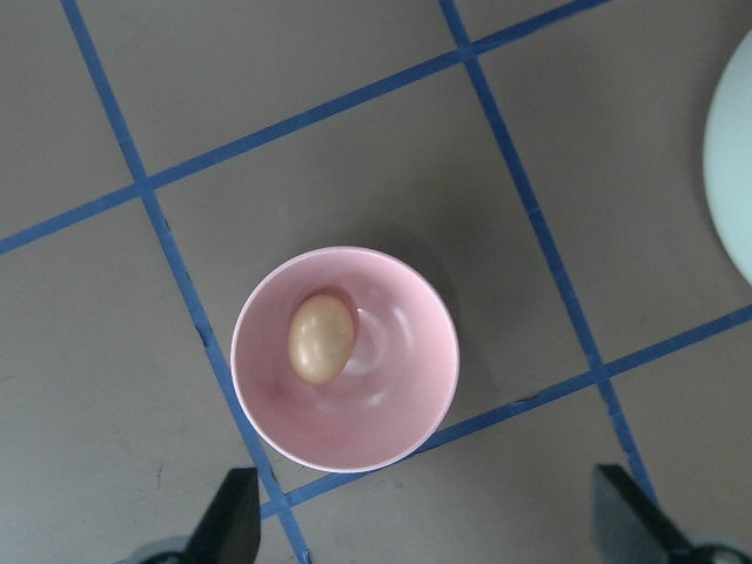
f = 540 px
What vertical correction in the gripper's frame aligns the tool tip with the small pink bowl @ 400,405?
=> Down: 1.7 in.
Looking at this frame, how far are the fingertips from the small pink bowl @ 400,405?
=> 7.6 in.
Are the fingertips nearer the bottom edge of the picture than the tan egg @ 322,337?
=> Yep.
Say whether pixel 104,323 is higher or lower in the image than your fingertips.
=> Higher.
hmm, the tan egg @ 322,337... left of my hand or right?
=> Left.
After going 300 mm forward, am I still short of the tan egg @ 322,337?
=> Nope.
